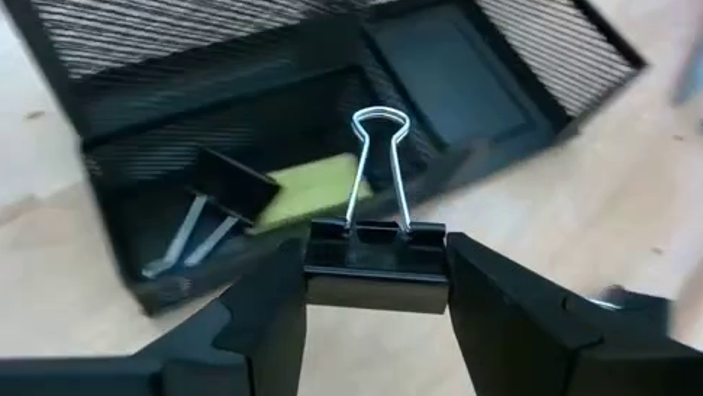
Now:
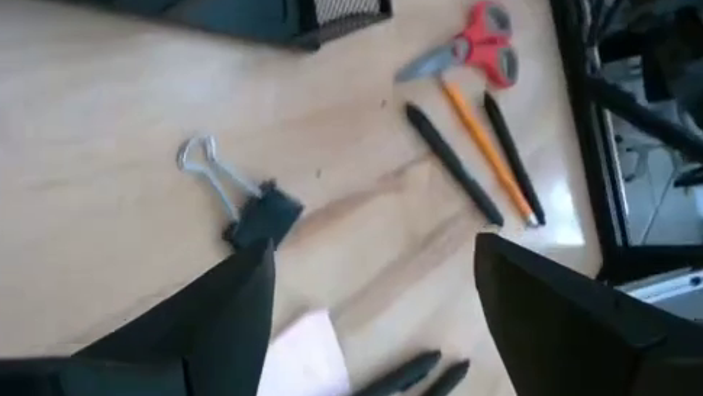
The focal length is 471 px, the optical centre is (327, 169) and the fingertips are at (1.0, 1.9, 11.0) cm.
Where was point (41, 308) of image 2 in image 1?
out of view
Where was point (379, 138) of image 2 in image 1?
[700, 174]
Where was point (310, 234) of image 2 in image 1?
[697, 318]
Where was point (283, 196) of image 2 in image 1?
[638, 295]
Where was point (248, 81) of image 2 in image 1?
[535, 197]
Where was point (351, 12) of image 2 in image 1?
[603, 90]
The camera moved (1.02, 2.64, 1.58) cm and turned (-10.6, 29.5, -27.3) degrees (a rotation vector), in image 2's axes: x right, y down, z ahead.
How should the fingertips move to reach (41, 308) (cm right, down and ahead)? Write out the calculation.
In image 1: out of view, so can't triangulate
Depth by eye ≈ 13.9 cm
Right of the camera = (x - centre x) · depth / focal length = (41 - 327) · 13.9 / 471 = -8.4 cm
Down from the camera = (y - centre y) · depth / focal length = (308 - 169) · 13.9 / 471 = 4.1 cm
From the fingertips = (right, down, depth) - fingertips = (-8.4, 4.1, 13.9) - (1.0, 1.9, 11.0) = (-9.4, 2.2, 2.9) cm
Is that point where the fingertips would close? no
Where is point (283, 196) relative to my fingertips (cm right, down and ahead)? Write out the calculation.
In image 1: (638, 295)
Lens distortion: small
Corrected for the turn = (638, 295) rotated by (10.6, -29.5, 27.3) degrees = (306, 249)
Parallax in y = 249 - 196 = 53 px
Pixels from centre = 249 - 169 = 80 px
Depth = (focal length · move down - pixels from centre · move ahead) / parallax = (471 · 2.64 - 80 · 1.58) / 53 = (1243.44 - 126.4) / 53 = 1117.04 / 53 = 21.1 cm
Right of the camera = (x - centre x) · depth / focal length = (283 - 327) · 21.1 / 471 = -2.0 cm
Down from the camera = (y - centre y) · depth / focal length = (196 - 169) · 21.1 / 471 = 1.2 cm
From the fingertips = (right, down, depth) - fingertips = (-2.0, 1.2, 21.1) - (1.0, 1.9, 11.0) = (-3.0, -0.7, 10.1) cm
Is that point where the fingertips would close? no
